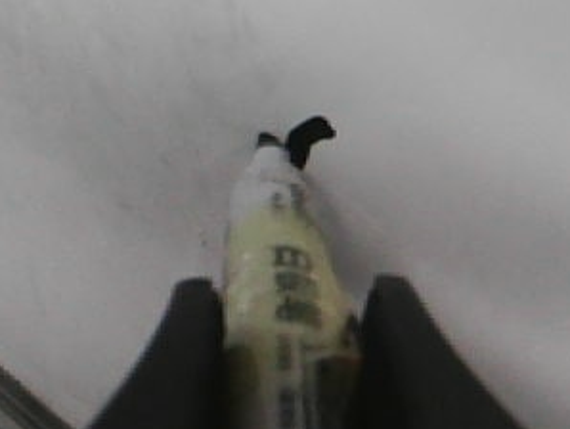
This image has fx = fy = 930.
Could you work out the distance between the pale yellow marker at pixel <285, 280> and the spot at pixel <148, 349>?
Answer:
~1.9cm
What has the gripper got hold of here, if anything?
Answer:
It is holding a pale yellow and white object shaped like a marker, with dark printing on it.
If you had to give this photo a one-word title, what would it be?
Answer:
Grasp
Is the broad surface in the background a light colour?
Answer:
Yes, it's pale grey or white.
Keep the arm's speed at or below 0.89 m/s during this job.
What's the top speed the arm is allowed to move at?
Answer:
0.89 m/s
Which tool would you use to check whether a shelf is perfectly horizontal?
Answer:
A spirit level
